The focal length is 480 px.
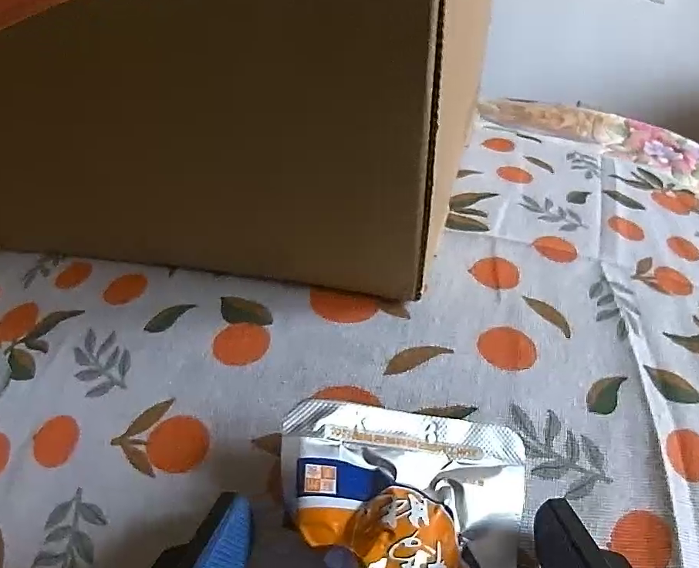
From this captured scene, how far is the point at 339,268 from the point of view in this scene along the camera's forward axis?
0.171 m

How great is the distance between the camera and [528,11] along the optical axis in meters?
1.520

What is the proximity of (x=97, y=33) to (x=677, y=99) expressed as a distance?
2.058 metres

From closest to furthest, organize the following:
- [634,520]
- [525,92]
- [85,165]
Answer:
[634,520]
[85,165]
[525,92]

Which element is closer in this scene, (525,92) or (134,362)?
(134,362)

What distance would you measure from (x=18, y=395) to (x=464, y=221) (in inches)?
8.09

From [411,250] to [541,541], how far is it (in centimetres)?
9.8

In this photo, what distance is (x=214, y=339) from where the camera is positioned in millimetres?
165

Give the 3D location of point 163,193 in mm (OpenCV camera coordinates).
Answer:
(-70, -36, 168)

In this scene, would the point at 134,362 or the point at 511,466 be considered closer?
the point at 511,466

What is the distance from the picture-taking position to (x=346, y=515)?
10.2cm

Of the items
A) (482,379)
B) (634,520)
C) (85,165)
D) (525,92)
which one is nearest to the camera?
(634,520)

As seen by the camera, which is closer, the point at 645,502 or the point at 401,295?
the point at 645,502

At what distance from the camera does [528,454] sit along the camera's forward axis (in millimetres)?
124

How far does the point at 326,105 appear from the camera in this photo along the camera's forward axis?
0.129 meters

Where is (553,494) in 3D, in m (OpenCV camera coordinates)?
(0.057, 0.057, 0.114)

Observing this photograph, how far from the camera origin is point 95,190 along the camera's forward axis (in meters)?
0.176

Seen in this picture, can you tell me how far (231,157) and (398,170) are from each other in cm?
5.5

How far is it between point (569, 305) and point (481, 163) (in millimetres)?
118

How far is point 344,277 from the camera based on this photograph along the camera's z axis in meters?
0.173

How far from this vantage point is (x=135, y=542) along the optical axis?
0.356ft

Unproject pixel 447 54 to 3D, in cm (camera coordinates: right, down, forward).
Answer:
(2.5, -6.5, 12.0)

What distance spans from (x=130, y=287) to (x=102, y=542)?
0.368 ft
